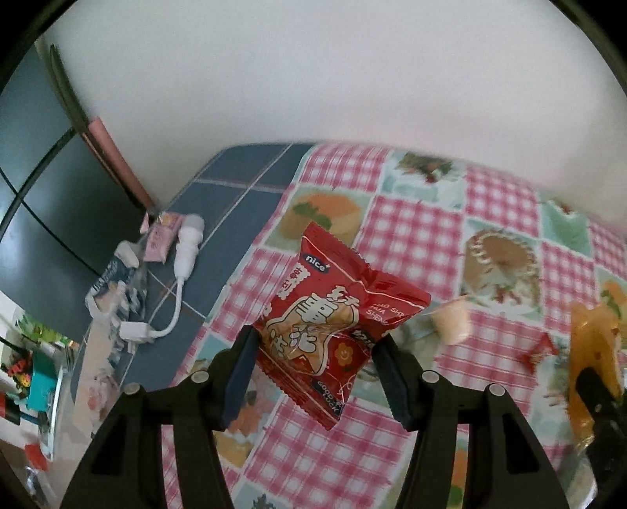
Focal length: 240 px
For this image, is the camera closer to pixel <412, 309> or not, when compared with pixel <491, 221>?
Answer:
Yes
Range to pixel <299, 372>?
Answer:
3.8 in
As seen in the photo, which lies farther from the camera: pixel <130, 380> or pixel <266, 161>?
Answer:
Pixel <266, 161>
Need to know if pixel <229, 455> is further from the camera than pixel <152, 359>.
Answer:
No
How far is pixel <266, 161> from pixel <299, 372>?
Answer:
17.4 in
Between pixel <152, 359> and pixel <229, 455>, how far is it?
Answer:
6.7 in
